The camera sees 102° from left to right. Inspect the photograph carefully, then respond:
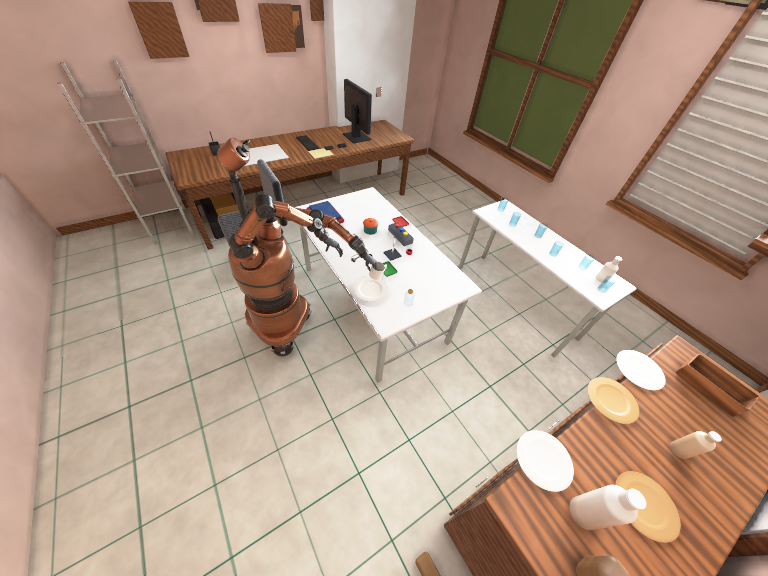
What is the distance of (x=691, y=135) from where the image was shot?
2.530 m

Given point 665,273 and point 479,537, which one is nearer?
point 479,537

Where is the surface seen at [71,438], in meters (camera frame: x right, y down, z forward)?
(-2.062, 0.993, 2.066)

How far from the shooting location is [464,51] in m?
4.044

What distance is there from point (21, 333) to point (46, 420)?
2.227ft

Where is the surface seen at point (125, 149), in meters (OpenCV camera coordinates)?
(-2.549, -1.366, 3.087)

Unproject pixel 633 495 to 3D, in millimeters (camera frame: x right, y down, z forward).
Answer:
(806, 670, 1011)

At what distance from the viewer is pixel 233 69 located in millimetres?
3198

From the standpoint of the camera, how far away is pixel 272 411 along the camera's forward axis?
2273mm

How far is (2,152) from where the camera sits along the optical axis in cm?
273.4

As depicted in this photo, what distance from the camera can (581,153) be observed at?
328.3cm

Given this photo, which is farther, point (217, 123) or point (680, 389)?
point (217, 123)

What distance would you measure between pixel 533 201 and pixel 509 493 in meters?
3.579

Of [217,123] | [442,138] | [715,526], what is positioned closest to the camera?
[715,526]

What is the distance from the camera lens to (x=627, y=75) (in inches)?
108.12

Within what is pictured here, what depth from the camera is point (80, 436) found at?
2078mm

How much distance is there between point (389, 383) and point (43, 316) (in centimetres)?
291.4

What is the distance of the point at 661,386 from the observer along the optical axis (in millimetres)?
1636

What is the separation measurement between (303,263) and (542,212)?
2.966 meters

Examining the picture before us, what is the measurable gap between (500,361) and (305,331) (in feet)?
5.606

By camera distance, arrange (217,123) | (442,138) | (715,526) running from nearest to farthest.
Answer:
(715,526) → (217,123) → (442,138)

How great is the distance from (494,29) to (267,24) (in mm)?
2460

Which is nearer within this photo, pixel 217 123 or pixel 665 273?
pixel 665 273
